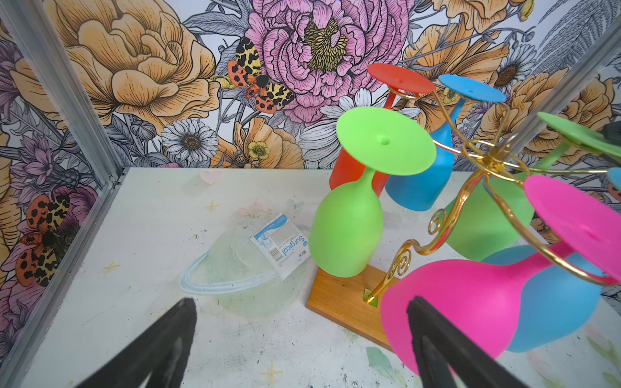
Input: Farther one, point (136, 299) or point (337, 80)?
Output: Point (337, 80).
Input: For this image, determine the depth of point (354, 117). Measure in millimeters.
Output: 182 millimetres.
Input: How much is the distance from point (136, 299) to point (49, 262) (millimeters)?
Output: 191 millimetres.
Input: Is point (293, 99) in front of point (90, 290), as seen from the camera? Return a boolean.
Output: False
